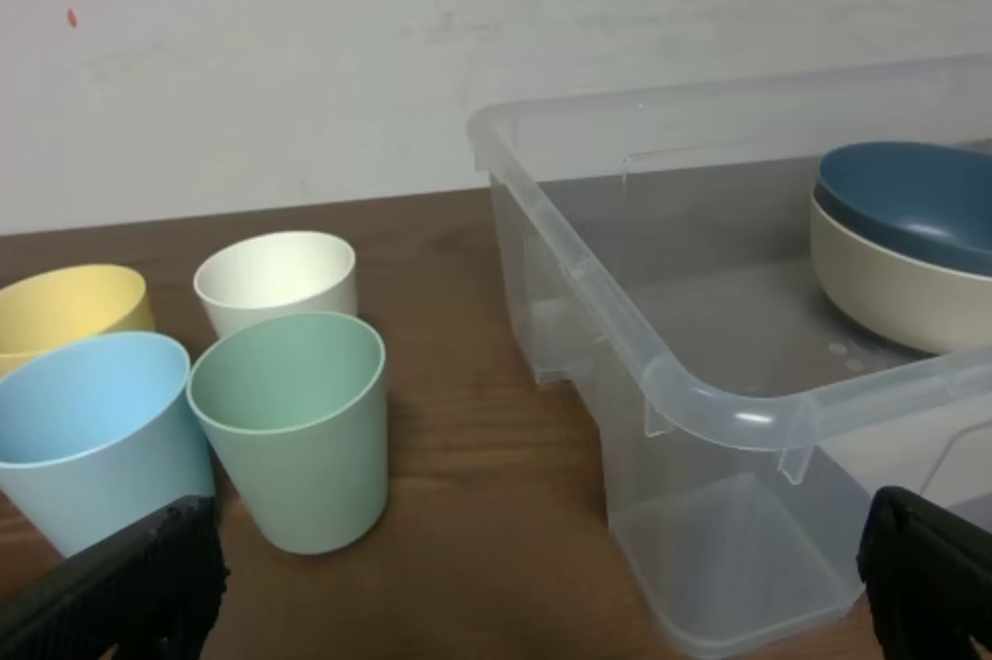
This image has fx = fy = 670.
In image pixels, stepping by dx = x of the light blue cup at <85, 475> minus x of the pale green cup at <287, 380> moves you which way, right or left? left
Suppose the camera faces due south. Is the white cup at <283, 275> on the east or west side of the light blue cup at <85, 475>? west
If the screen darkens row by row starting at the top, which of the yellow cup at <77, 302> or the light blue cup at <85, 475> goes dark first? the yellow cup
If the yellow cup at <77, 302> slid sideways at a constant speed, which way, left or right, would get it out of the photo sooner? left
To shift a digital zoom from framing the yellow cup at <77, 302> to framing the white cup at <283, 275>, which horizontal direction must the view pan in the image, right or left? right
